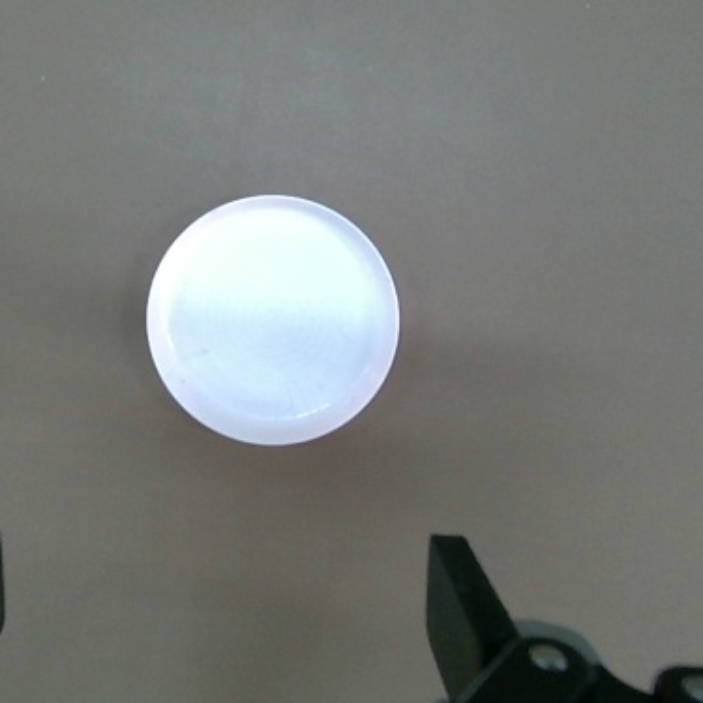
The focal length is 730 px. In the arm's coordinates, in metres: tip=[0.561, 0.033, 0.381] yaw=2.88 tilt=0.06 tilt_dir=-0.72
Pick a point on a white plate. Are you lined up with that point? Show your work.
White plate: pixel (270, 299)
Spot straight below the gripper: (276, 321)
Error right in the image ~ -0.005 m
Error up in the image ~ 0.017 m
Image right, in the arm's axes = (cos(yaw), sin(yaw)) = (cos(2.88), sin(2.88)) = (-0.966, 0.259)
Image up, in the arm's axes = (-sin(yaw), cos(yaw)) = (-0.259, -0.966)
Move = error right * image right + error up * image up = -0.005 * (-0.966, 0.259) + 0.017 * (-0.259, -0.966) = (0.000, -0.018) m
Goal = tip + move = (0.561, 0.033) + (0.000, -0.018) = (0.561, 0.015) m
Distance to move = sqrt(0.000**2 + (-0.018)**2) = 0.018 m
Lined up (within 0.02 m)? 0.018 < 0.02, so yes
